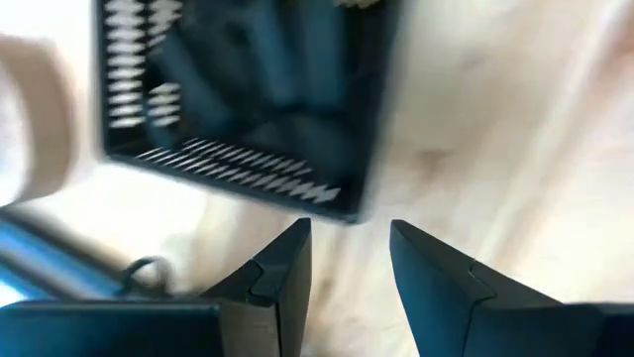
camera-to-surface at column 216, row 168 distance	17.8 cm
depth reading for the surface at column 71, row 144	26.0 cm
the surface at column 44, row 96 distance from the surface at column 286, row 184	21.4 cm
closer to viewer the surface at column 44, row 96 vs the surface at column 286, row 184	the surface at column 286, row 184
camera range to the surface at column 558, row 72	15.0 cm
